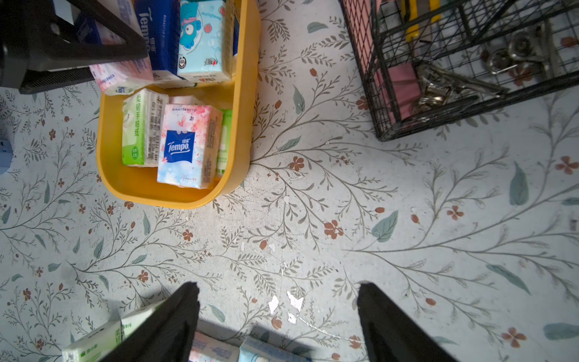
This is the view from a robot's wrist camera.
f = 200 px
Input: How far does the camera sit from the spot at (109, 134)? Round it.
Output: 0.22 meters
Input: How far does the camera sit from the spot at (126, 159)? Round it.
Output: 0.22 meters
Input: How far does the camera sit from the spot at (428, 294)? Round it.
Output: 0.19 meters
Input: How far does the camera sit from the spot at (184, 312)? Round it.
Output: 0.08 meters
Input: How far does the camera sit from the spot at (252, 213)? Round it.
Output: 0.24 meters
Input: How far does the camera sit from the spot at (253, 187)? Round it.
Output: 0.24 meters
